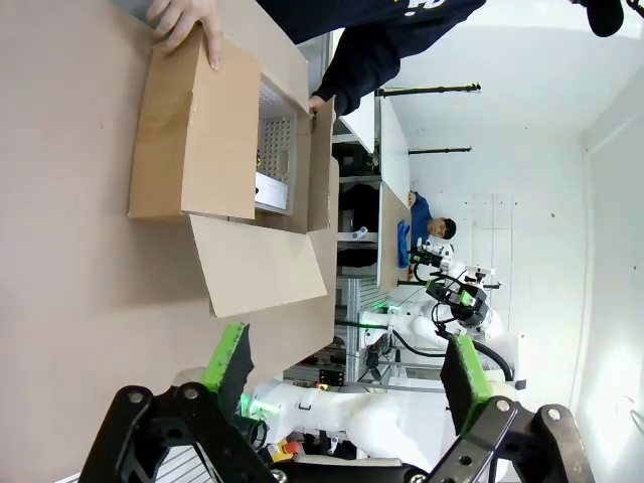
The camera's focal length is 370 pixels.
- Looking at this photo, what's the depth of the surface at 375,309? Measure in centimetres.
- I'd estimate 226.1 cm.
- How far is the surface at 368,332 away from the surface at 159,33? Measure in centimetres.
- About 182.0 cm.
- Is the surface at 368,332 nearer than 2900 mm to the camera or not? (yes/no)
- Yes.
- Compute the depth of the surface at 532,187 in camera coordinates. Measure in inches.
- Roughly 122.0 in from the viewpoint.
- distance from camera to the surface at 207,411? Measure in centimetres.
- Approximately 9.4 cm.
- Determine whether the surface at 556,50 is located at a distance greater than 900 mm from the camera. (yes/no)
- Yes.
